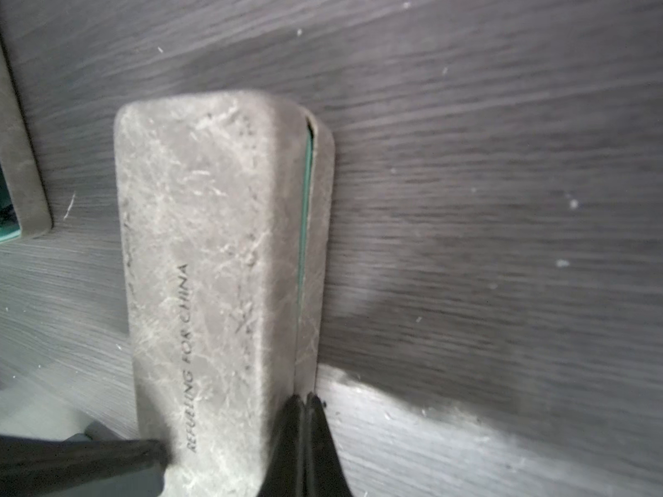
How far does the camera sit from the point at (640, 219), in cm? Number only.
6.9
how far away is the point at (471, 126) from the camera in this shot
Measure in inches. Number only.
3.1
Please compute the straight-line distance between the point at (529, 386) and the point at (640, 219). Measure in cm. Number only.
4.8
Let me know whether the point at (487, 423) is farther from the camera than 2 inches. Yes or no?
yes
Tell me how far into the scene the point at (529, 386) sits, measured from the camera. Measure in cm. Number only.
8.4
